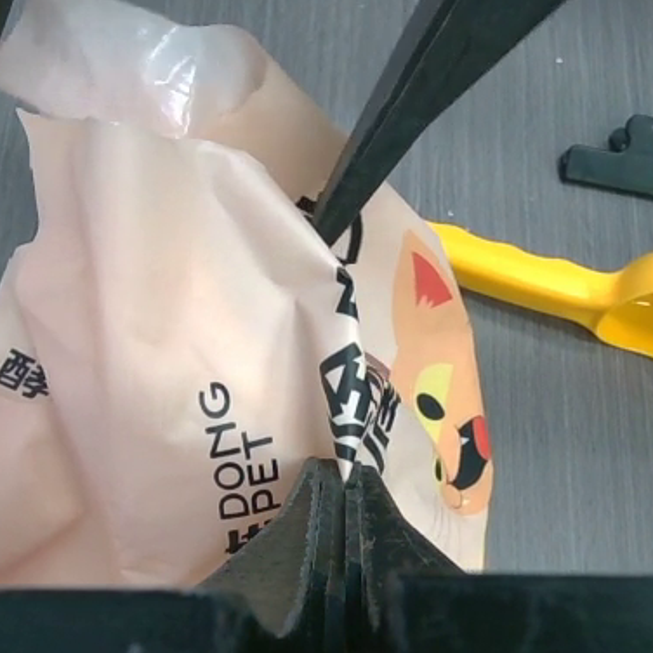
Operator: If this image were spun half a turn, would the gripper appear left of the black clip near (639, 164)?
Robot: No.
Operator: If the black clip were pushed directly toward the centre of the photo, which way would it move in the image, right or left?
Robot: Left.
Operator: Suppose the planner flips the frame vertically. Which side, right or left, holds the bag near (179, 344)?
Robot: Left.
